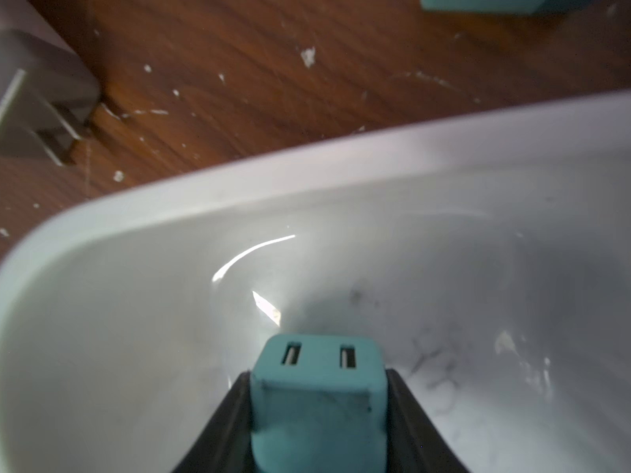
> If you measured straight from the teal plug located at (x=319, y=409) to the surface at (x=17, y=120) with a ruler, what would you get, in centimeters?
about 13.0 centimeters
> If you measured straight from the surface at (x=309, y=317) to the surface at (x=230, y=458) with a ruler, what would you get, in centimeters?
about 5.3 centimeters
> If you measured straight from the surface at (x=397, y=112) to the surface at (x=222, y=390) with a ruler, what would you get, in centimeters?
about 11.8 centimeters
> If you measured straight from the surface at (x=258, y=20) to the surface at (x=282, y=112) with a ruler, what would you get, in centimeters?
about 2.9 centimeters
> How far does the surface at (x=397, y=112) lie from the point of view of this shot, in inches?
about 3.5 inches
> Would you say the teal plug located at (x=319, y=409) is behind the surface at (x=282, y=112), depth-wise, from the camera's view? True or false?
false
